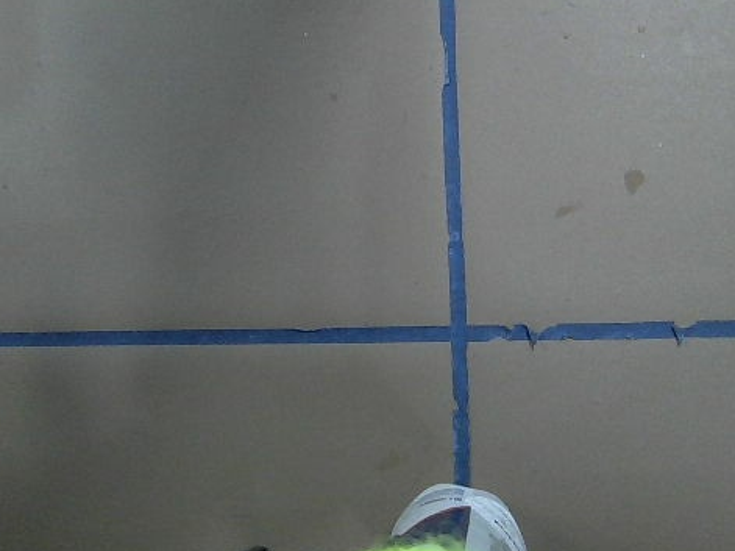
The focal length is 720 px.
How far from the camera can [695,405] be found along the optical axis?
422 millimetres

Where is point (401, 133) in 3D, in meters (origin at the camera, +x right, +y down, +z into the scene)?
(0.022, -0.093, 0.472)

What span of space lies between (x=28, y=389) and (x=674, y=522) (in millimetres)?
423

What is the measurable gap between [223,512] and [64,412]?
0.131 metres

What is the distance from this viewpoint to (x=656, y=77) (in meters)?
0.449

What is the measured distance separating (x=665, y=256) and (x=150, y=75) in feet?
1.193

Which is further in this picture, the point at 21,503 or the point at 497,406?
the point at 21,503

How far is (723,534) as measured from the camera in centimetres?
41.1

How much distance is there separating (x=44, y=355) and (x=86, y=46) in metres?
0.224

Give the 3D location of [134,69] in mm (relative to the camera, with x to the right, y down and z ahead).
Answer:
(-166, -147, 511)

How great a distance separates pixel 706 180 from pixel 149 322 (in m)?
0.365

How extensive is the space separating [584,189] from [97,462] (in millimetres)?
363

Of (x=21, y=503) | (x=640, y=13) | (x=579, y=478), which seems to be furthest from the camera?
(x=21, y=503)

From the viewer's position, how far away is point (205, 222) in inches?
19.21

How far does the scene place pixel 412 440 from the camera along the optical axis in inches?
17.57

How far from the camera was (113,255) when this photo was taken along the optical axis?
0.496 meters

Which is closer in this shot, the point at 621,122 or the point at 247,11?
the point at 621,122

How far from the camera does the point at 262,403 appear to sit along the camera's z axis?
18.33 inches

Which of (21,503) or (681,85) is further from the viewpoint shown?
(21,503)

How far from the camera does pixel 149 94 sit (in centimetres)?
50.7

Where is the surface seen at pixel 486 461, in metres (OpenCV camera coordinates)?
(0.072, 0.112, 0.437)

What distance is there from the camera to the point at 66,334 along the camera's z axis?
495 millimetres

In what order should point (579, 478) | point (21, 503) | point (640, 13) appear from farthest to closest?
1. point (21, 503)
2. point (640, 13)
3. point (579, 478)
